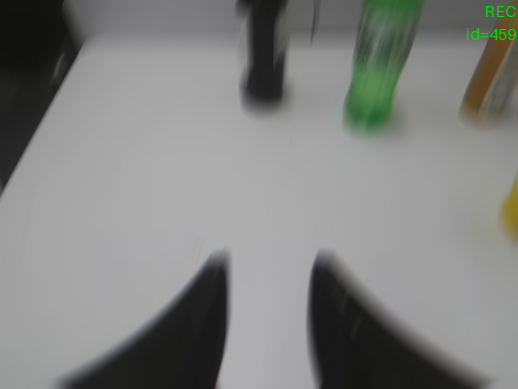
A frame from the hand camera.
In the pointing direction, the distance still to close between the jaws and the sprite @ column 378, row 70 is 13.7 inches.
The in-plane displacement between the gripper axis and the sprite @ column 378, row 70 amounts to 4.8 inches right and 1.4 inches up.
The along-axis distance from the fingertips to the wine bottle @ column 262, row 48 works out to 15.6 inches.
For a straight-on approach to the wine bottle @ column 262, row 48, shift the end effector 0.1 inches left and 2.2 inches up.
